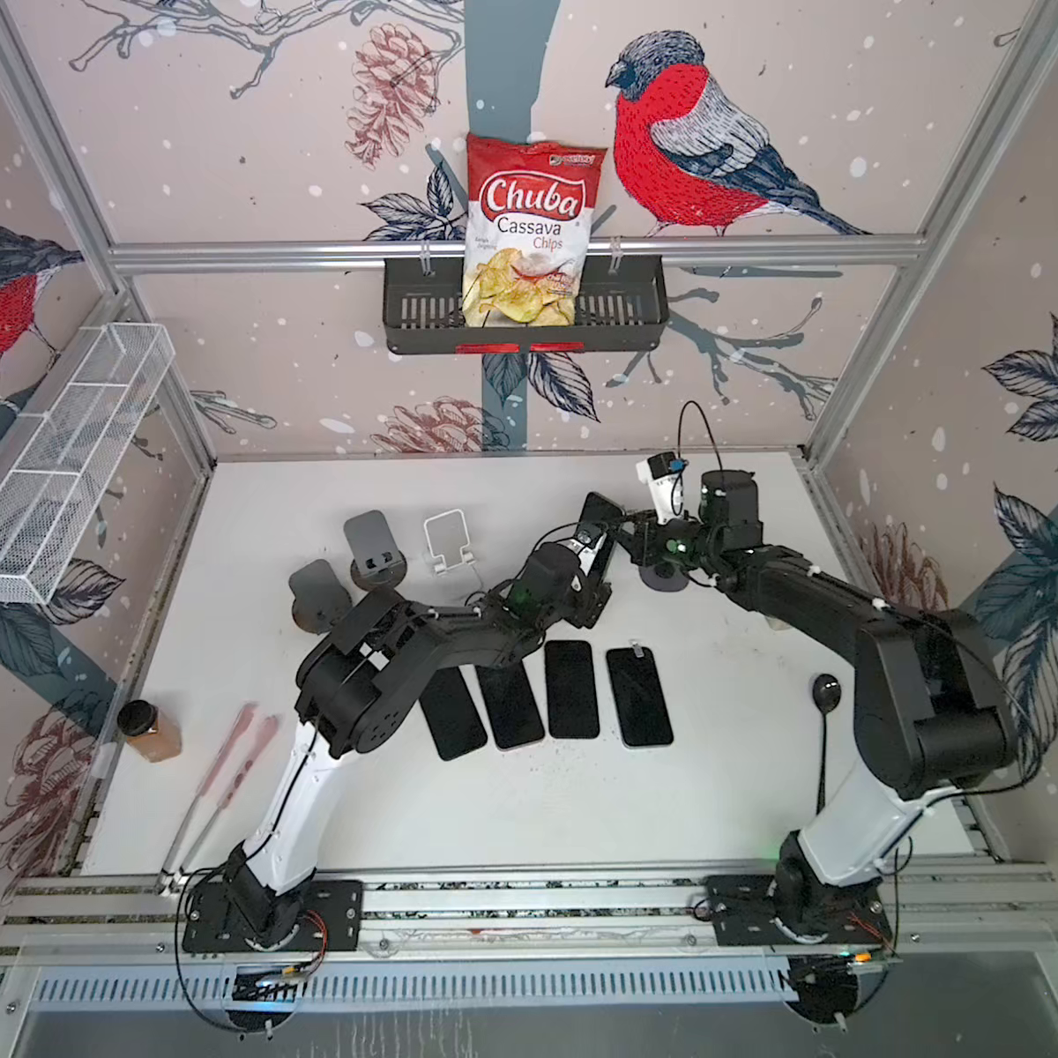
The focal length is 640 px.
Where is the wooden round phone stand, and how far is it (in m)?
(377, 561), 1.011 m
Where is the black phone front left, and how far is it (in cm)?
(572, 703), 90.3 cm
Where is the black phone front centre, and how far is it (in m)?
(635, 680), 0.943 m
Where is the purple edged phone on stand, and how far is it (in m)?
(514, 718), 0.902 m
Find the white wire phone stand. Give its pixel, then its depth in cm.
(447, 535), 99.7 cm
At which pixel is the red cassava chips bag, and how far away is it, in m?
(522, 267), 0.879 m
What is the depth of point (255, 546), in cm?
110.6
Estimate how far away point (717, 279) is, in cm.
101.6
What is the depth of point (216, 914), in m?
0.741
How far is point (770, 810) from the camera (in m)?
0.823
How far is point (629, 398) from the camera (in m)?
1.198
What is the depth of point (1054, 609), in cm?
74.9
